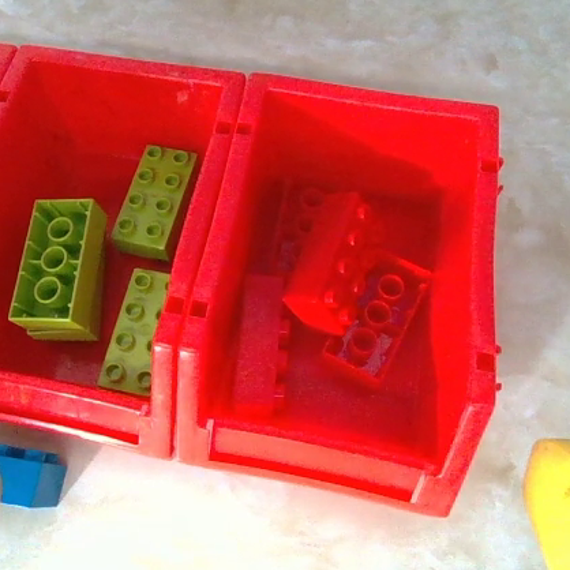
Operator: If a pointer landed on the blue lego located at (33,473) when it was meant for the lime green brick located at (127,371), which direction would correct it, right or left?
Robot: right
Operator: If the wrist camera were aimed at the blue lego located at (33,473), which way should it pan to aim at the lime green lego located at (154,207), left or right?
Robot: right
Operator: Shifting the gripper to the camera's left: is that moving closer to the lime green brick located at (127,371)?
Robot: yes
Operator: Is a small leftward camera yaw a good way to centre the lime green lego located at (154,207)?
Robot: yes
